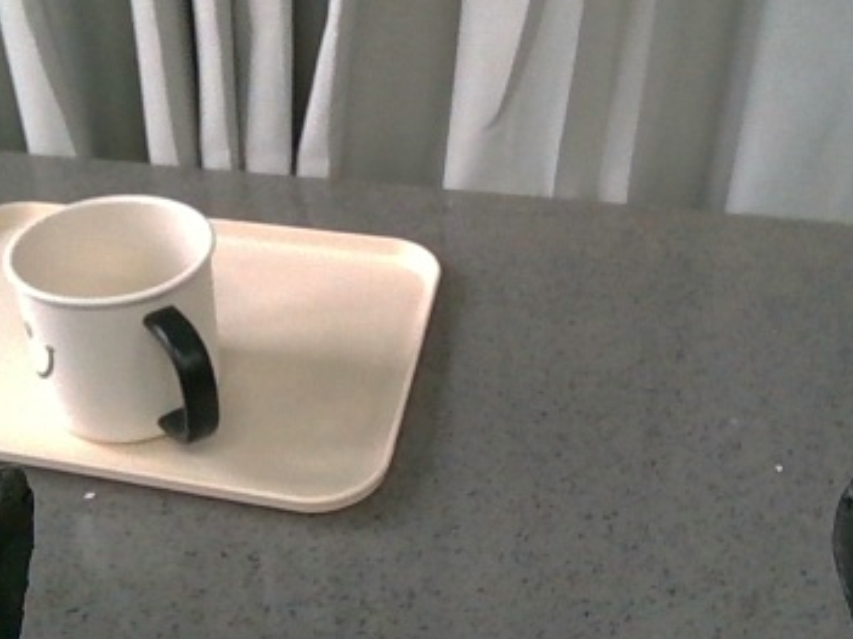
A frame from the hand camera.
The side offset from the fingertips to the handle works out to 80mm left.
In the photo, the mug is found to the left of the gripper.
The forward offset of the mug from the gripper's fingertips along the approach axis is 345mm.
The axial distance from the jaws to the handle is 256mm.
